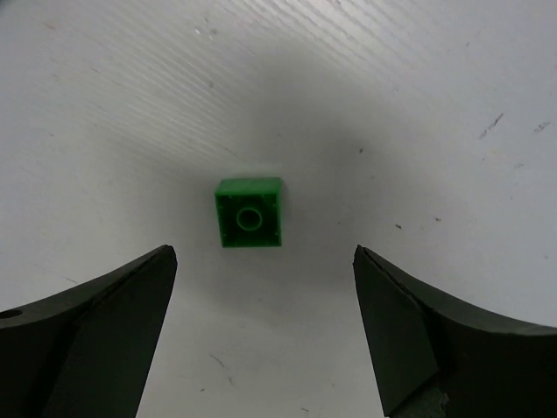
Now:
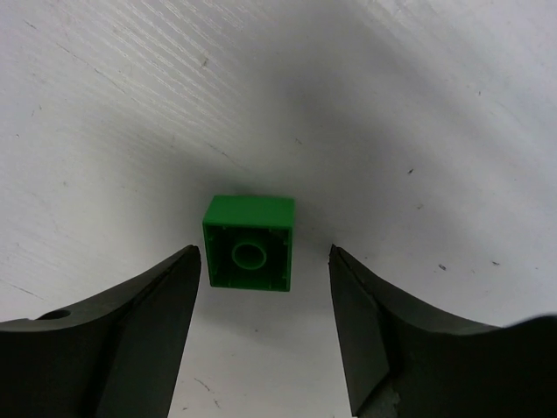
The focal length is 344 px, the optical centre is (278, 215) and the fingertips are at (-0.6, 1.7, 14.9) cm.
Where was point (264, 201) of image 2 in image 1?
[258, 180]
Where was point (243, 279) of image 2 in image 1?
[246, 240]
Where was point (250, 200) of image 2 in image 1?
[248, 179]
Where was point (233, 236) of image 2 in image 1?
[237, 205]
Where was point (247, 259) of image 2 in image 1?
[248, 222]
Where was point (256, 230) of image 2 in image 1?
[253, 198]
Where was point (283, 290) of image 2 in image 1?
[277, 245]
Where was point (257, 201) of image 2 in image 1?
[253, 180]
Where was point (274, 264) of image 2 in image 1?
[268, 224]
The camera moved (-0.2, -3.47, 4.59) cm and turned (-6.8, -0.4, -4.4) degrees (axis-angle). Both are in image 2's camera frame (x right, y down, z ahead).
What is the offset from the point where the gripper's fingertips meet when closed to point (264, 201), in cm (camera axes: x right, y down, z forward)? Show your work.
Match in image 1: (258, 180)
Lens distortion: small
With the camera's turn undone = (258, 180) rotated by (6.8, 0.4, 4.4) degrees = (264, 137)
Shift in y = 137 − 201 = -64 px
Pixels from centre = 137 − 215 = -78 px
Depth = (focal length × move down − pixels from centre × move ahead) ÷ shift = (344 × (-3.47) − (-78) × 4.59) ÷ (-64) = (-1193.68 − (-358.02)) ÷ (-64) = -835.66 ÷ (-64) = 13.1 cm
Right of the camera = (x − centre x) × depth ÷ focal length = (264 − 278) × 13.1 ÷ 344 = -0.5 cm
Down from the camera = (y − centre y) × depth ÷ focal length = (201 − 215) × 13.1 ÷ 344 = -0.5 cm
From the fingertips = (right, down, depth) − fingertips = (-0.5, -0.5, 13.1) − (-0.6, 1.7, 14.9) = (0.1, -2.2, -1.8) cm
Would the fingertips close on that exact spot? no
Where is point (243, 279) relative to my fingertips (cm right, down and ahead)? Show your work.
Match in image 1: (246, 240)
Lens distortion: small
With the camera's turn undone = (246, 240) rotated by (6.8, 0.4, 4.4) degrees = (248, 197)
Shift in y = 197 − 279 = -82 px
Pixels from centre = 197 − 215 = -18 px
Depth = (focal length × move down − pixels from centre × move ahead) ÷ shift = (344 × (-3.47) − (-18) × 4.59) ÷ (-82) = (-1193.68 − (-82.62)) ÷ (-82) = -1111.06 ÷ (-82) = 13.5 cm
Right of the camera = (x − centre x) × depth ÷ focal length = (243 − 278) × 13.5 ÷ 344 = -1.4 cm
Down from the camera = (y − centre y) × depth ÷ focal length = (279 − 215) × 13.5 ÷ 344 = 2.5 cm
From the fingertips = (right, down, depth) − fingertips = (-1.4, 2.5, 13.5) − (-0.6, 1.7, 14.9) = (-0.8, 0.8, -1.4) cm
Would the fingertips close on that exact spot? yes
